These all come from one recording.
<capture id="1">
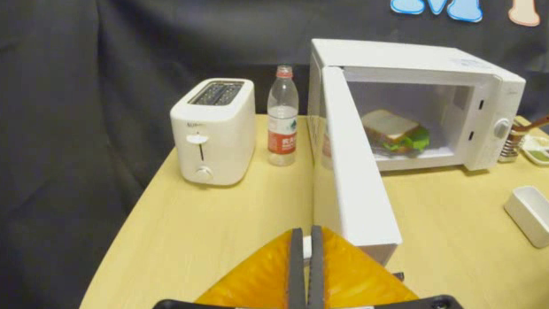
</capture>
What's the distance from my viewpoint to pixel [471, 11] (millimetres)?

654 mm

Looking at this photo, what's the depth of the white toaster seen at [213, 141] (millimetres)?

490 mm

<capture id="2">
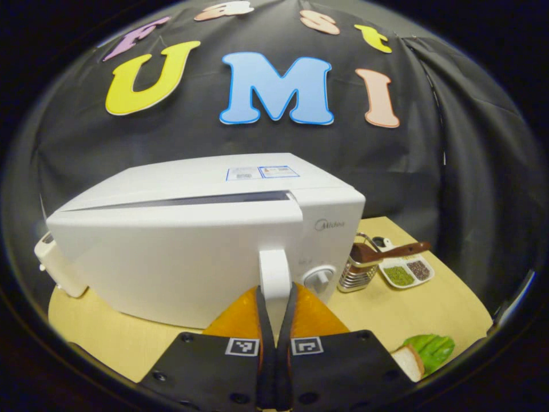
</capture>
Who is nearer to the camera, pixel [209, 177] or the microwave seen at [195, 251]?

the microwave seen at [195, 251]

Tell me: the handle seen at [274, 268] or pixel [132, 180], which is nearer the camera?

the handle seen at [274, 268]

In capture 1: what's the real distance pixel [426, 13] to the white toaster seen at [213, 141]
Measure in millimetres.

760 mm

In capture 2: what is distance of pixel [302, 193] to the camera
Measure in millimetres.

169 mm

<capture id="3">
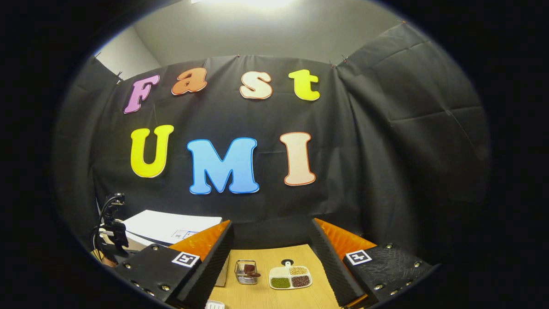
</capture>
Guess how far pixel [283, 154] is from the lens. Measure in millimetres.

733 mm

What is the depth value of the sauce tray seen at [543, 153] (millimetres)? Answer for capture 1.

576 mm

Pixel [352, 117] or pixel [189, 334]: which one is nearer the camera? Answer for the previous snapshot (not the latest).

pixel [189, 334]

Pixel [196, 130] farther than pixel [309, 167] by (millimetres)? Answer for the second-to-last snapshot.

199 mm

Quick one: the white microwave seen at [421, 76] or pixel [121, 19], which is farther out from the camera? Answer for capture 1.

pixel [121, 19]

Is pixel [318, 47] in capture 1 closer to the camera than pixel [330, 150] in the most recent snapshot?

yes

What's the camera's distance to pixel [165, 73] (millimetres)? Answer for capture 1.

761 mm

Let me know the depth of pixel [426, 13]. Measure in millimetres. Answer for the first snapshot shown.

680 mm

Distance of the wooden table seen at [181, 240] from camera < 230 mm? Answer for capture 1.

no

